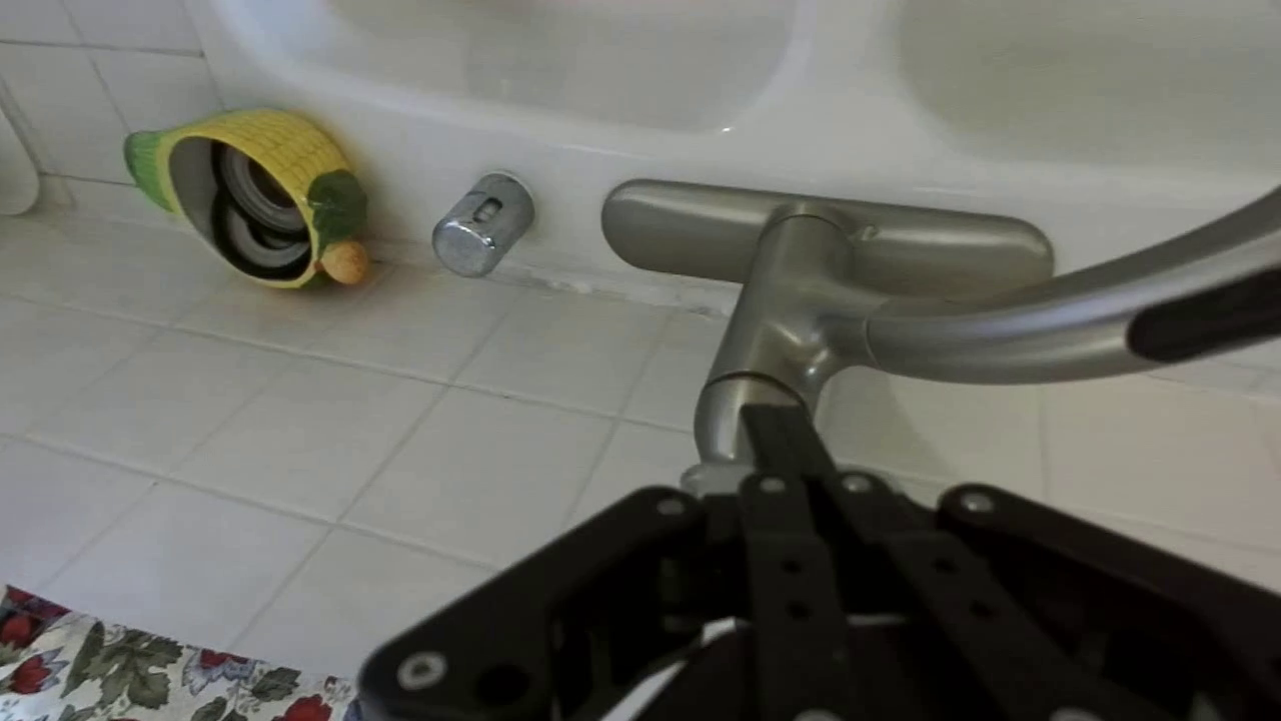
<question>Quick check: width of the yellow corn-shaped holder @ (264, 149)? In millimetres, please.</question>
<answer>139 millimetres</answer>
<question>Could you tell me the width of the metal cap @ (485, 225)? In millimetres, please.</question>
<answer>42 millimetres</answer>
